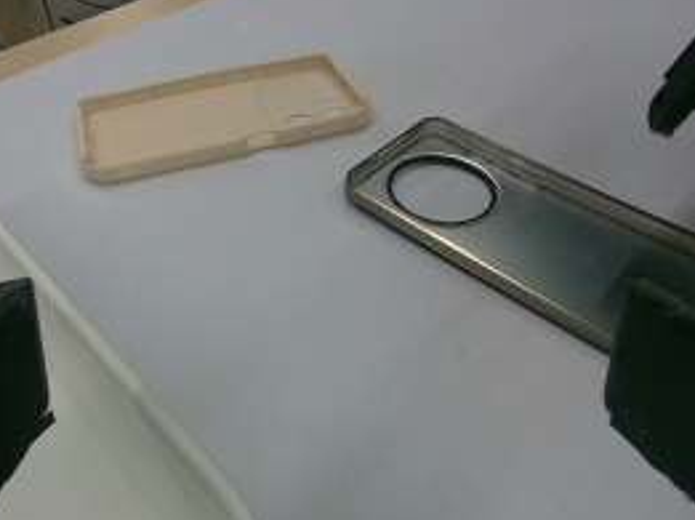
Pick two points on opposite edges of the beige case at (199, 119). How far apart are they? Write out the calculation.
True size: about 17.1 cm
Opposite edges: (82, 143), (358, 88)
Size in the image = sqrt((358 - 82)^2 + (143 - 88)^2) = 281 px
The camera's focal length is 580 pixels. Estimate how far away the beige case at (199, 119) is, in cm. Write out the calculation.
Distance = focal length * true size / size in the image = 580 * 17.1 / 281 = 35.3 cm
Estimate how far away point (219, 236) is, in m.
0.277
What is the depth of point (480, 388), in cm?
21.3
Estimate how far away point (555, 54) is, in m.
0.394
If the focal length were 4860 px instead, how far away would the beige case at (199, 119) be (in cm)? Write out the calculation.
Distance = focal length * true size / size in the image = 4860 * 17.1 / 281 = 295.8 cm
